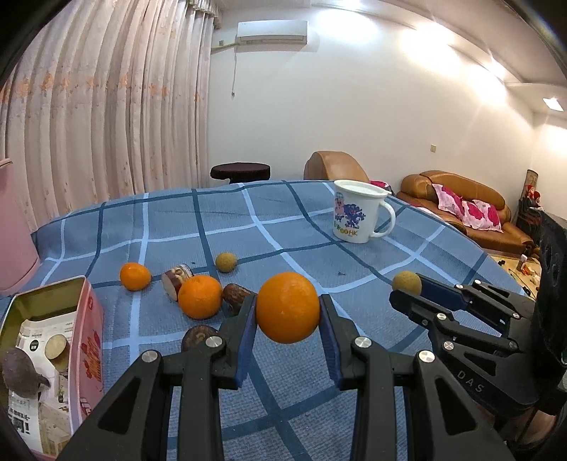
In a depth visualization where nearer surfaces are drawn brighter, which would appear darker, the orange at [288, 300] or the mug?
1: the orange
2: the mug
2
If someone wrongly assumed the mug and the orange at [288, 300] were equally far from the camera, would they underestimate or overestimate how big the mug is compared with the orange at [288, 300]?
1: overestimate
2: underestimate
2
